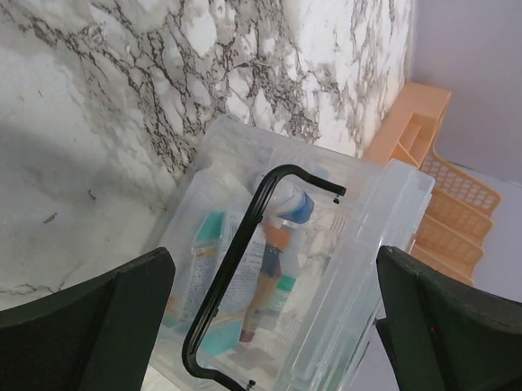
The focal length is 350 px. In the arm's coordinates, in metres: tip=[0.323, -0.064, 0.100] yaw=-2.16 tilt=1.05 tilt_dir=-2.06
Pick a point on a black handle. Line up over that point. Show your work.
Black handle: at (255, 213)
Going straight down, the gripper lands at: (127, 185)
Error right in the image ≈ 0.013 m
Error up in the image ≈ 0.003 m
Image right, in the arm's axes = (cos(yaw), sin(yaw)) = (cos(-2.16), sin(-2.16)) = (-0.556, -0.831)
Image up, in the arm's axes = (-sin(yaw), cos(yaw)) = (0.831, -0.556)
Move = error right × image right + error up × image up = 0.013 × (-0.556, -0.831) + 0.003 × (0.831, -0.556) = (-0.005, -0.012) m
New position = tip + move = (0.323, -0.064) + (-0.005, -0.012) = (0.318, -0.076) m
Distance to move = √((-0.005)² + (-0.012)²) = 0.013 m
Lined up before the move (within 0.02 m)? 0.013 < 0.02, so yes
